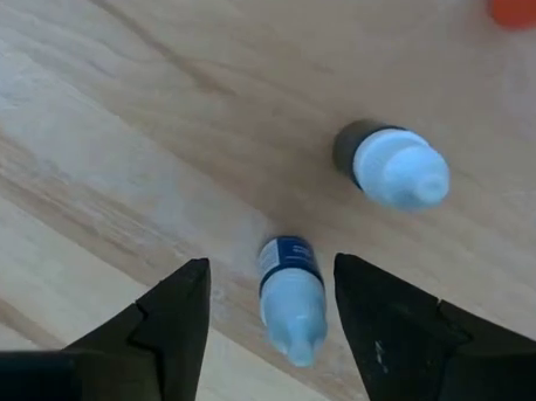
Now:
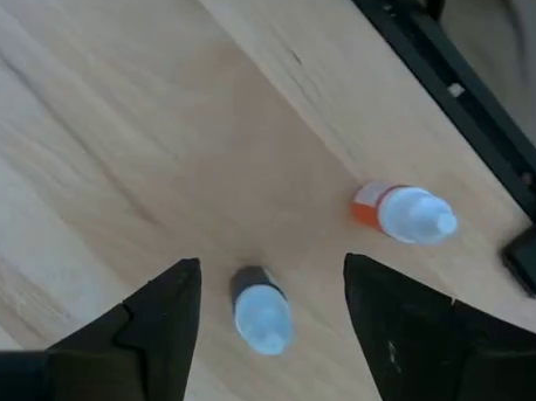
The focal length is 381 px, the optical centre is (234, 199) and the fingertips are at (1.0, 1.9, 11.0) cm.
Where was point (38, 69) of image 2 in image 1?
out of view
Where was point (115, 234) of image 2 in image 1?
[180, 118]
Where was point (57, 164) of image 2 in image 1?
[91, 45]
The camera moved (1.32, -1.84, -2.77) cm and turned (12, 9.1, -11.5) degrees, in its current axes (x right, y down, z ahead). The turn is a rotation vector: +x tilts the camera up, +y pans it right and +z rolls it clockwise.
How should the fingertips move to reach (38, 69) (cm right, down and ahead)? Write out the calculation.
Match in image 1: out of view, so can't triangulate
Estimated depth: about 13.7 cm
Right of the camera: about -7.2 cm
Down from the camera: about -4.7 cm
Offset = (right, down, depth) - fingertips = (-7.2, -4.7, 13.7) - (1.0, 1.9, 11.0) = (-8.2, -6.6, 2.7) cm
Between the fingers? no
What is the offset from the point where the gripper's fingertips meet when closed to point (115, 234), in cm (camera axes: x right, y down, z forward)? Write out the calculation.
Match in image 1: (180, 118)
Lens distortion: small
Without the rotation = (180, 118) rotated by (-12, -9.1, 11.5) degrees = (128, 182)
Parallax in y = 182 - 234 = -52 px
Pixels from centre = 182 - 199 = -17 px
Depth = (focal length * move down - pixels from centre * move ahead) / parallax = (381 * (-1.84) - (-17) * (-2.77)) / (-52) = (-701.04 - 47.09) / (-52) = -748.13 / (-52) = 14.4 cm
Right of the camera = (x - centre x) * depth / focal length = (115 - 234) * 14.4 / 381 = -4.5 cm
Down from the camera = (y - centre y) * depth / focal length = (234 - 199) * 14.4 / 381 = 1.3 cm
Offset = (right, down, depth) - fingertips = (-4.5, 1.3, 14.4) - (1.0, 1.9, 11.0) = (-5.5, -0.6, 3.4) cm
Between the fingers? no
